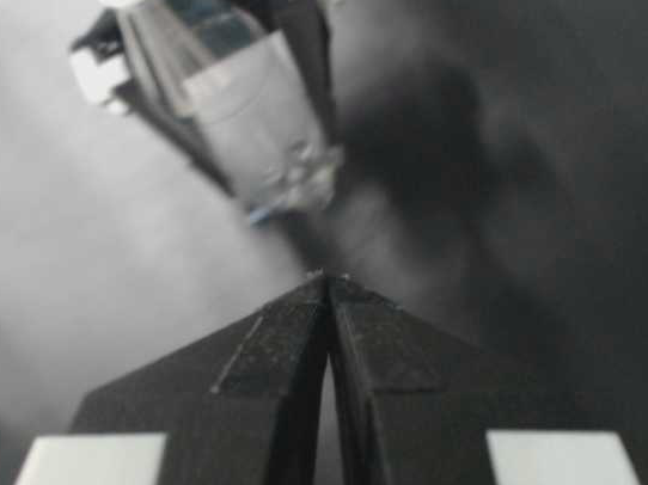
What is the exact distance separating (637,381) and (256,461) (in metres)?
0.323

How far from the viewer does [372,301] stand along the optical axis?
5.16 inches

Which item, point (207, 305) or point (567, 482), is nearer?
point (567, 482)

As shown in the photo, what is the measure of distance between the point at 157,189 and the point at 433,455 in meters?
0.462

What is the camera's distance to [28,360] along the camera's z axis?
0.498 metres

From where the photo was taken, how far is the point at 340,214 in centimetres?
46.1

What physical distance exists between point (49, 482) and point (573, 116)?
0.405 metres

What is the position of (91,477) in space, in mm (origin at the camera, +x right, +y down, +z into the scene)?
(-23, 23, 76)

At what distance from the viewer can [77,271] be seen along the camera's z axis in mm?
514

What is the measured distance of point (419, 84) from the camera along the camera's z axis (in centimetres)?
48.2

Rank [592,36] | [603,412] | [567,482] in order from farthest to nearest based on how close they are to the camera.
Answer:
1. [592,36]
2. [603,412]
3. [567,482]

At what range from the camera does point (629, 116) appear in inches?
16.49

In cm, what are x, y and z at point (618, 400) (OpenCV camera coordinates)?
(13.7, 7.4, 35.9)

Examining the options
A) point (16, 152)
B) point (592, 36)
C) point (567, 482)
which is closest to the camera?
point (567, 482)

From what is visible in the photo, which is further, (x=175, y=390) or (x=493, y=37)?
(x=493, y=37)

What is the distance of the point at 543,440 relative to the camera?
0.256 ft

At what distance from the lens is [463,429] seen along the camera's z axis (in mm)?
80

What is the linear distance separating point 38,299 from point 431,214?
26.8 centimetres

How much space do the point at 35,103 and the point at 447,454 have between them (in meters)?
0.586

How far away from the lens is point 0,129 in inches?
23.64

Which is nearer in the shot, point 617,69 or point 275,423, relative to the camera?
point 275,423

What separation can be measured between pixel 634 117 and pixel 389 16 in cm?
17.7

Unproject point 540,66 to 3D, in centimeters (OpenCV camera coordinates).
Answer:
(12.6, -10.2, 45.5)
